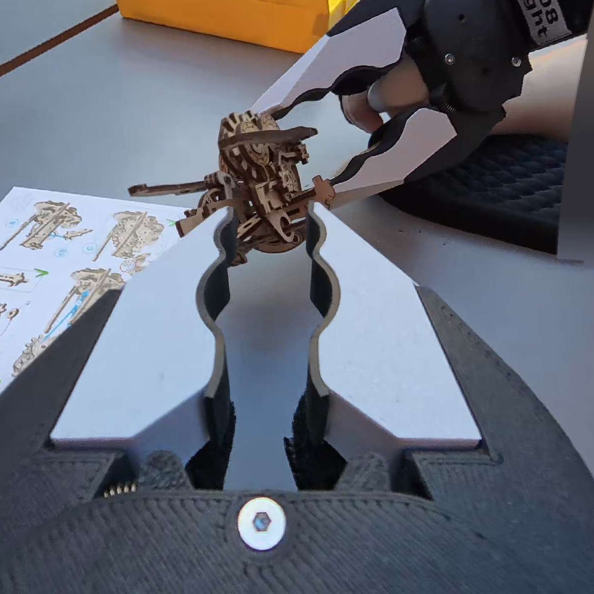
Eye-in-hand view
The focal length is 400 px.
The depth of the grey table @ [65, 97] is 35 centimetres.
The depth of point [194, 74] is 40 centimetres.
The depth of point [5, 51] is 40 centimetres.
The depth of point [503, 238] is 29 centimetres.
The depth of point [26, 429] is 7 centimetres.
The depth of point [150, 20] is 46 centimetres.
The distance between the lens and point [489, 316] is 25 centimetres.
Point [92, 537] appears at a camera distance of 5 centimetres.
